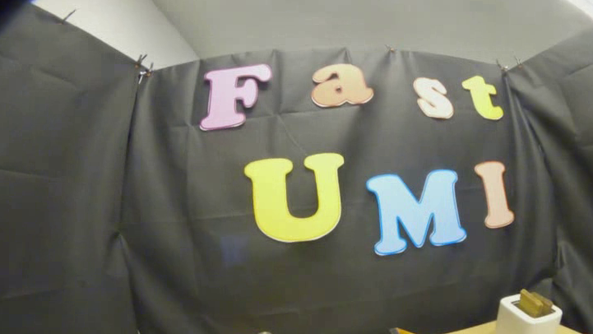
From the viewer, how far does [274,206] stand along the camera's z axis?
2.970ft

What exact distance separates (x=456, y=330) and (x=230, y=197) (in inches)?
43.27

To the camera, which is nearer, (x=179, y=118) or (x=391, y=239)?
(x=391, y=239)

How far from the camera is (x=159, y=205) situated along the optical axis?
0.907 meters

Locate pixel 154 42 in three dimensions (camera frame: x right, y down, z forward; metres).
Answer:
(-1.097, -1.130, 1.577)

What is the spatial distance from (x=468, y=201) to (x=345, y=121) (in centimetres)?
60.8

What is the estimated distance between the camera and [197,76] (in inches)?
42.33

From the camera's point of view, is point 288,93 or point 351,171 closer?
point 351,171

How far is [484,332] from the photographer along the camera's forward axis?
1.895ft

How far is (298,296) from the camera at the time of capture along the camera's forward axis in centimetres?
80.6

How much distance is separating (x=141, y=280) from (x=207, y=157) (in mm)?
608

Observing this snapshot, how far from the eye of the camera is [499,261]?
2.610ft

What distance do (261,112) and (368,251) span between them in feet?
2.361

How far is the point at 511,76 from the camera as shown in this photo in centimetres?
99.0

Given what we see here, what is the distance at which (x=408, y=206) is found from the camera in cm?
88.8

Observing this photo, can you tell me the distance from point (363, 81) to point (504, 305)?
1.078 metres

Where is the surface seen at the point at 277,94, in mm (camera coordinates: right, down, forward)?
(-81, -339, 1035)

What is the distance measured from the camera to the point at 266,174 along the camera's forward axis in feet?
3.080

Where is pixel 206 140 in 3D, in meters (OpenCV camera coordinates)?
(-0.354, -0.129, 0.996)

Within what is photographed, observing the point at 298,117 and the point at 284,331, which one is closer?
the point at 284,331

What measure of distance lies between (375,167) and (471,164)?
434 millimetres
